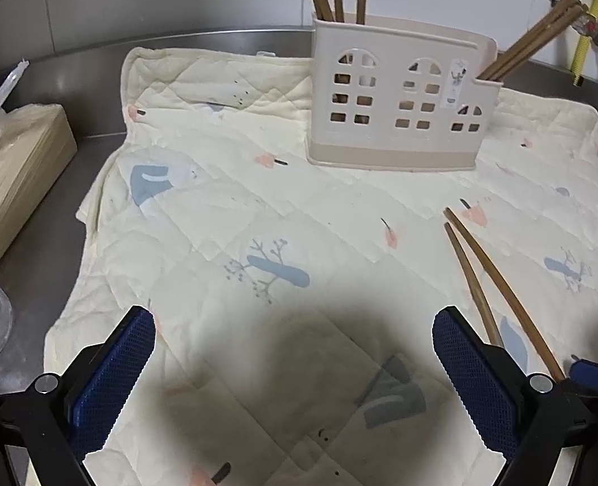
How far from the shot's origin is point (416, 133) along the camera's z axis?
1.018 feet

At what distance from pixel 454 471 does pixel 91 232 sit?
306 millimetres

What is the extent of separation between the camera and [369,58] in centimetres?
25.7

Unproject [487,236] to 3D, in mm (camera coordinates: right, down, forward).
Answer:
(167, -3, 275)

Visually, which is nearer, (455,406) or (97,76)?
(455,406)

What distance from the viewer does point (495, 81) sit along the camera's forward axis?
0.891 feet

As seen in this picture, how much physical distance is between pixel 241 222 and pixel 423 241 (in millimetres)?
149

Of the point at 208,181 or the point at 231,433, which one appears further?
the point at 208,181

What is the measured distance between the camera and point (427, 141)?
0.317 m

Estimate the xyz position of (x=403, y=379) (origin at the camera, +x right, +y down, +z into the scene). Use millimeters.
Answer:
(62, 82, 190)

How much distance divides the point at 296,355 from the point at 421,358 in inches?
3.05

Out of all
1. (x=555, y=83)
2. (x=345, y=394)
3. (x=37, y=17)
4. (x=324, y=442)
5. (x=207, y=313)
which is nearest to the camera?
(x=324, y=442)

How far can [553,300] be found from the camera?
0.225 meters

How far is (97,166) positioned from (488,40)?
0.459m

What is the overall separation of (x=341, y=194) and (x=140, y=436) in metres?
0.249

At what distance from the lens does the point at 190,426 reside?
163mm

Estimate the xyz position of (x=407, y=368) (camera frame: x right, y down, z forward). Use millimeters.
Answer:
(66, 77, 194)

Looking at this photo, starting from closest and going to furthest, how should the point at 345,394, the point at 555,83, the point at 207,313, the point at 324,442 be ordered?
the point at 324,442 → the point at 345,394 → the point at 207,313 → the point at 555,83

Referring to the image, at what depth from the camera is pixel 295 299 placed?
228mm

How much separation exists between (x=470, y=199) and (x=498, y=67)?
133 mm

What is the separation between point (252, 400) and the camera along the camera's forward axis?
0.584 feet

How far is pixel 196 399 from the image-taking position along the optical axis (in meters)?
0.175

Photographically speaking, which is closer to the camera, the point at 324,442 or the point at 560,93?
the point at 324,442
